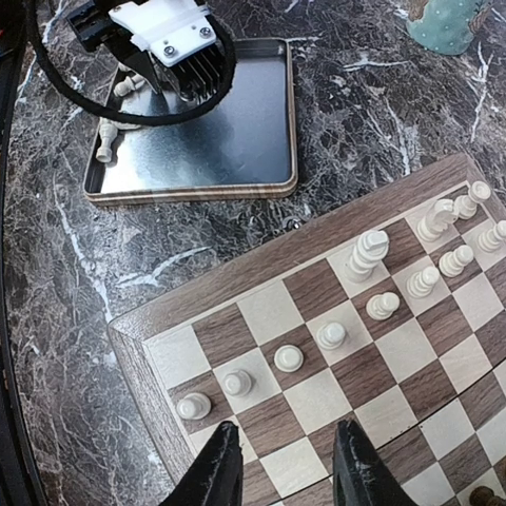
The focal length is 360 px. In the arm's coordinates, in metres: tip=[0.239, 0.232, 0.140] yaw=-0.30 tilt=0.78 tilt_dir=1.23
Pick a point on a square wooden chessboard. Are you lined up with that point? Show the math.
Square wooden chessboard: pixel (451, 384)
Going straight down, the gripper lands at: (281, 406)
Error right in the picture ≈ 0.105 m
Error up in the picture ≈ 0.007 m
Picture right, in the arm's axes = (cos(yaw), sin(yaw)) = (cos(-0.30), sin(-0.30)) = (0.955, -0.296)
Picture up, in the arm's axes = (-sin(yaw), cos(yaw)) = (0.296, 0.955)
Move = error right × picture right + error up × picture up = 0.105 × (0.955, -0.296) + 0.007 × (0.296, 0.955) = (0.102, -0.024) m
New position = tip + move = (0.239, 0.232) + (0.102, -0.024) = (0.341, 0.208) m
Length of the move = √(0.102² + (-0.024)²) = 0.105 m
Lined up (within 0.02 m)? 0.105 ≥ 0.02, so no
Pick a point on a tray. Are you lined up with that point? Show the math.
Tray: pixel (236, 152)
Going straight down, the gripper lands at: (281, 406)
Error right in the picture ≈ -0.035 m
Error up in the picture ≈ 0.184 m
Picture right, in the arm's axes = (cos(yaw), sin(yaw)) = (cos(-0.30), sin(-0.30)) = (0.955, -0.296)
Picture up, in the arm's axes = (-sin(yaw), cos(yaw)) = (0.296, 0.955)
Move = error right × picture right + error up × picture up = -0.035 × (0.955, -0.296) + 0.184 × (0.296, 0.955) = (0.021, 0.186) m
New position = tip + move = (0.239, 0.232) + (0.021, 0.186) = (0.260, 0.418) m
Length of the move = √(0.021² + 0.186²) = 0.187 m
Lined up (within 0.02 m)? 0.187 ≥ 0.02, so no
